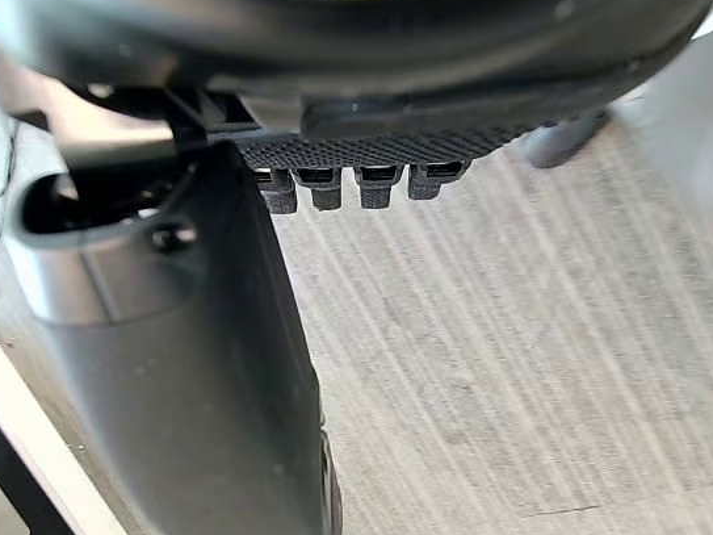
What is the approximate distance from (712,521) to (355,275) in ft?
2.167

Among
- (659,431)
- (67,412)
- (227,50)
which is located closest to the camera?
(227,50)

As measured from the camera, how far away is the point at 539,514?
68.1 cm

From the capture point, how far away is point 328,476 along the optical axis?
0.072m

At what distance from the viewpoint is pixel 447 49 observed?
4.6cm

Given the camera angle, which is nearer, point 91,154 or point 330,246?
point 91,154

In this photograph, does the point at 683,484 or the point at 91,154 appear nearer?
the point at 91,154

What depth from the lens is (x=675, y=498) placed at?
596 millimetres

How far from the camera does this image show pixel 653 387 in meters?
0.568

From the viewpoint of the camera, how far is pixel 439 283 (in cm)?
63.5

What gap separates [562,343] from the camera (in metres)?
0.595

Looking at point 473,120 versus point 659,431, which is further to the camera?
point 659,431

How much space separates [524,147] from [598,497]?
56.5 cm

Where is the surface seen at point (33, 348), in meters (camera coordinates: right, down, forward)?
(-0.907, 0.229, 1.091)

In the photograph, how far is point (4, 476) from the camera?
40.09 inches

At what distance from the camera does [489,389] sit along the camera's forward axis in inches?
25.73

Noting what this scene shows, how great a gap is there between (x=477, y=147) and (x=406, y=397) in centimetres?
69.0

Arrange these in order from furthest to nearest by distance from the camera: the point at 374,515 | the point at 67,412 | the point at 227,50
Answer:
the point at 67,412 → the point at 374,515 → the point at 227,50

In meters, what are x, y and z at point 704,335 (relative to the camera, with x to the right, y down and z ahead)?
(0.462, 0.091, 0.532)

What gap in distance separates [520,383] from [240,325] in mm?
668

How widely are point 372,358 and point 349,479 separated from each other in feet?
0.960

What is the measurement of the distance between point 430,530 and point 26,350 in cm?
116.7

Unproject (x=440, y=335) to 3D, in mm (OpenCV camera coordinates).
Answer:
(140, 114, 658)
